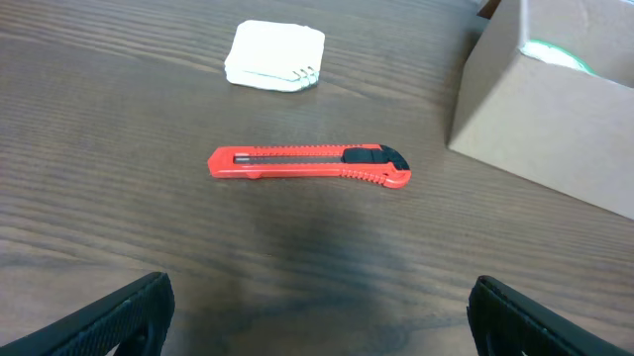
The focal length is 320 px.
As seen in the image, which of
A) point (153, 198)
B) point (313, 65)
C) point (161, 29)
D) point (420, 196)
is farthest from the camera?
point (161, 29)

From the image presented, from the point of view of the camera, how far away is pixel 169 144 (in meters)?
0.237

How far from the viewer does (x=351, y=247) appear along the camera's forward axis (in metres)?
0.213

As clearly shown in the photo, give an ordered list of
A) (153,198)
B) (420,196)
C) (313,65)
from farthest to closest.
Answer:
(313,65), (420,196), (153,198)

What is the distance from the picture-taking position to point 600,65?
299 millimetres

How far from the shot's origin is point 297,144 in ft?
0.833

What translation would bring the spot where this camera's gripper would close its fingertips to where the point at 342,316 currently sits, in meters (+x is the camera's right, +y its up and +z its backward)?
(0.014, -0.047, -0.092)

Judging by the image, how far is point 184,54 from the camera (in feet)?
0.966

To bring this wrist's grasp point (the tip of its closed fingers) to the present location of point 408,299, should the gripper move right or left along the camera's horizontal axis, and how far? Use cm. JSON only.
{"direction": "right", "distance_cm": 5.5}

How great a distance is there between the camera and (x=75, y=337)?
0.199 ft

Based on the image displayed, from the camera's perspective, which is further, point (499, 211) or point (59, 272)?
point (499, 211)

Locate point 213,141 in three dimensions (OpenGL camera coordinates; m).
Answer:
(-0.081, 0.028, -0.244)

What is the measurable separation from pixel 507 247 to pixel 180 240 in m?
0.223

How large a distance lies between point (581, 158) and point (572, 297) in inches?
3.79

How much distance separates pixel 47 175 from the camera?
210mm

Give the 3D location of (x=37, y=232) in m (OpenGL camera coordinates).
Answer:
(-0.169, -0.032, -0.189)

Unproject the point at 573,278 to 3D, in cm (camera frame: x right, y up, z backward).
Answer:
(17.7, -7.0, -22.3)

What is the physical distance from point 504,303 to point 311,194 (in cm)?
16.2

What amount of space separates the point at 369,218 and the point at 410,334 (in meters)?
0.077

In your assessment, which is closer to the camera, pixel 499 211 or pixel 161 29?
pixel 499 211

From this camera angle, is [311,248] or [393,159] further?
[393,159]

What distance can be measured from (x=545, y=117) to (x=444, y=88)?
122 mm

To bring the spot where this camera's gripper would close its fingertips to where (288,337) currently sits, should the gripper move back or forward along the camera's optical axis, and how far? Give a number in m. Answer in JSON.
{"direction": "forward", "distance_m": 0.082}

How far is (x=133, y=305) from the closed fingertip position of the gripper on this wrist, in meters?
0.048

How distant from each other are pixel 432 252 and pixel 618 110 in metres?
0.139

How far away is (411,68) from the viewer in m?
0.332

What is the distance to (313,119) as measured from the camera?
0.272m
